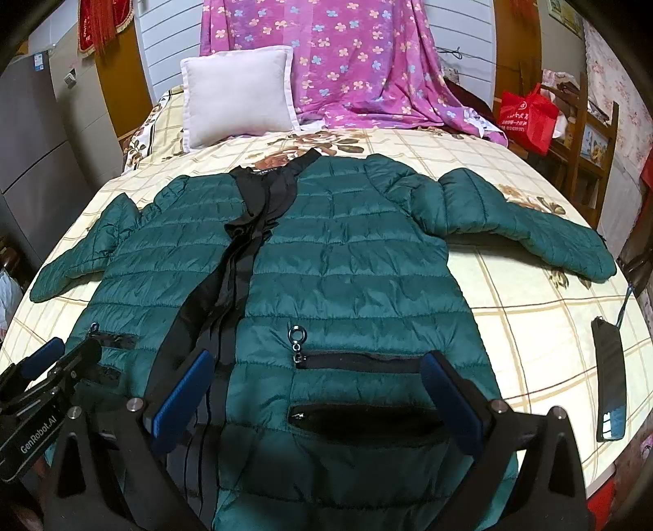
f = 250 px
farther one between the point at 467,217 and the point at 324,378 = the point at 467,217
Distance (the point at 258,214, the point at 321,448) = 10.0 inches
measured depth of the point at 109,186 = 22.4 inches
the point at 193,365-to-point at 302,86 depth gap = 26.3 inches
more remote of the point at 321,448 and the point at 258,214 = the point at 258,214
